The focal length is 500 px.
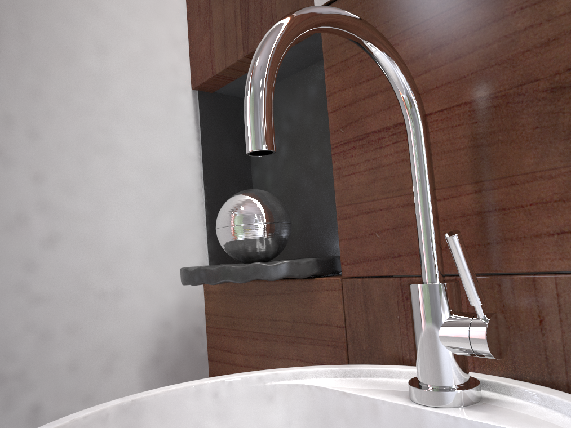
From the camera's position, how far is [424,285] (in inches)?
15.9

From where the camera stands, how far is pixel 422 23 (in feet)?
1.59

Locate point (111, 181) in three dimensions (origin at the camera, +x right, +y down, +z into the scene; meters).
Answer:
(-0.26, -0.05, 0.73)

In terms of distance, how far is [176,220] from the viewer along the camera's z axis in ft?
2.60

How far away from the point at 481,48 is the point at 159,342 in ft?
1.93

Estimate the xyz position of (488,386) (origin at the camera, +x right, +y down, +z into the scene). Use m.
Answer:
(0.17, 0.14, 0.41)

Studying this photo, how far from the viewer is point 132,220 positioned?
2.45ft

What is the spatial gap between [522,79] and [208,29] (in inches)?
20.9

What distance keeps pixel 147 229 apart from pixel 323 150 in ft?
0.96

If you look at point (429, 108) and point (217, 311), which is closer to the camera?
point (429, 108)

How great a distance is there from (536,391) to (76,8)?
0.75m

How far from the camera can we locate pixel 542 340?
40cm

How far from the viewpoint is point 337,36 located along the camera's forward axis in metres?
0.57

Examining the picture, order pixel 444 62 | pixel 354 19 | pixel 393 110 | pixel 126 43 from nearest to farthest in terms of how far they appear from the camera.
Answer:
pixel 354 19, pixel 444 62, pixel 393 110, pixel 126 43

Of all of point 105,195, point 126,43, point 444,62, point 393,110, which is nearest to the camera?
point 444,62

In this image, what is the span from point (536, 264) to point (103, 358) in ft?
1.86

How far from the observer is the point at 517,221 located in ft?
1.35

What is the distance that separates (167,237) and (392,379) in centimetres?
44

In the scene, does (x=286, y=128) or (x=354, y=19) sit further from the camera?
(x=286, y=128)

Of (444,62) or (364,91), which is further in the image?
(364,91)

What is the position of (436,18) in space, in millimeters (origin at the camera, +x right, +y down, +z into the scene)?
(143, -185, 471)

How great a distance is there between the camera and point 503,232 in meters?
0.42

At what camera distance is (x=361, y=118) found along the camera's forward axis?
0.55 metres
